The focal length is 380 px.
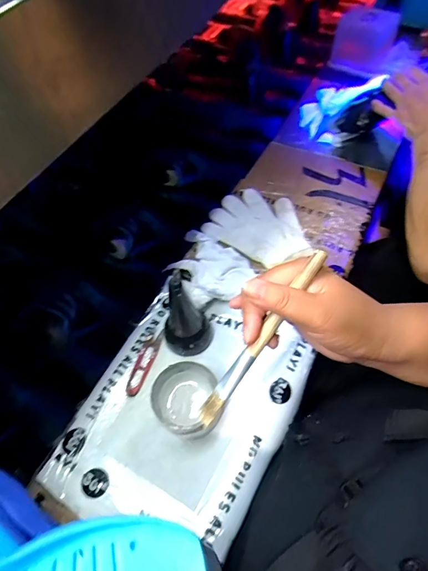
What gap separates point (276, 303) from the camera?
0.262 metres

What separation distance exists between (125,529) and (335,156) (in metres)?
0.742

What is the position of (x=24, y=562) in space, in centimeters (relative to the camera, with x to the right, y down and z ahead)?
(-11.4, 16.6, 22.7)

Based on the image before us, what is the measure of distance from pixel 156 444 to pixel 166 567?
0.769 feet

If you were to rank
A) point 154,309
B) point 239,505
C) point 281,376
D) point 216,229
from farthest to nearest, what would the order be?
point 216,229 → point 154,309 → point 281,376 → point 239,505

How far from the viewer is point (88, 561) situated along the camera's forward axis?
0.240 m

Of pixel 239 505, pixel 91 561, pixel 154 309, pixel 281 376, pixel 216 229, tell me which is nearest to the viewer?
pixel 91 561

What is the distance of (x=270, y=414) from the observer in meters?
0.486

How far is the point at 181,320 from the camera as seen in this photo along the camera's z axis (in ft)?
1.602

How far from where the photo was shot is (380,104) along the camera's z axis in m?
0.673

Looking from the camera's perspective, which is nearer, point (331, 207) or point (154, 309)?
point (154, 309)

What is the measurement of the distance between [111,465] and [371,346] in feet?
1.165

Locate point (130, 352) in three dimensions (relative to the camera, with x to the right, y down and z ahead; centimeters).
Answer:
(-12.0, 9.6, 54.4)

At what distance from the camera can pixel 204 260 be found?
0.624 m

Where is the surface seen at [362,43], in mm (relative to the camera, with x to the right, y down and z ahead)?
(344, -561, 881)

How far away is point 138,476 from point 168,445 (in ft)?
0.157

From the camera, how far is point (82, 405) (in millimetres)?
510

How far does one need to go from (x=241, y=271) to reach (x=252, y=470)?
288 millimetres

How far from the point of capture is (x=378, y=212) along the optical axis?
3.397 ft

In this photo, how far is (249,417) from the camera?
19.13 inches

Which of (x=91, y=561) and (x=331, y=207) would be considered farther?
(x=331, y=207)

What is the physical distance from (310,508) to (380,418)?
0.092 meters

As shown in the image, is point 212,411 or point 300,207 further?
point 300,207
